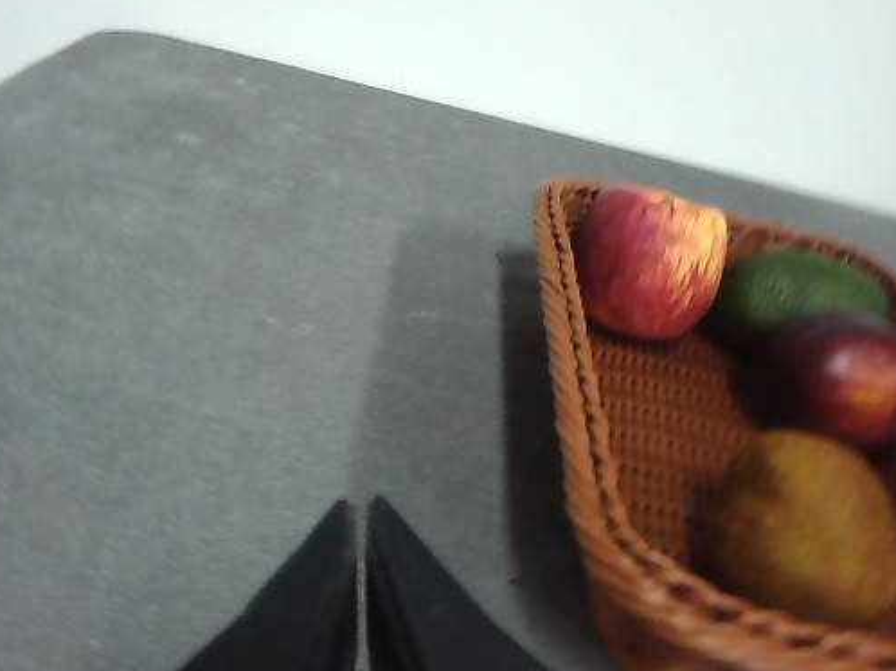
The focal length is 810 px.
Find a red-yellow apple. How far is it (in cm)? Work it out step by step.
Position in the image: (650, 259)
Edge pixels: (634, 336), (663, 190)
Apparent span = sqrt((663 - 634)^2 + (336 - 190)^2) = 149 px
Physical span: about 7.0 cm
Distance = focal length * physical span / apparent span = 810 * 7.0 / 149 = 38.1 cm
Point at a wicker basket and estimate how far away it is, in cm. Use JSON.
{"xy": [585, 434], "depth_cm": 25.2}
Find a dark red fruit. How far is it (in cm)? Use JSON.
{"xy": [850, 376], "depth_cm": 33.1}
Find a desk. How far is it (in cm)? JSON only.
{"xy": [98, 362], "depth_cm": 32.3}
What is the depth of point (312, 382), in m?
0.34
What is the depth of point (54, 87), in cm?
55.8
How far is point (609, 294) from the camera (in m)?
0.38
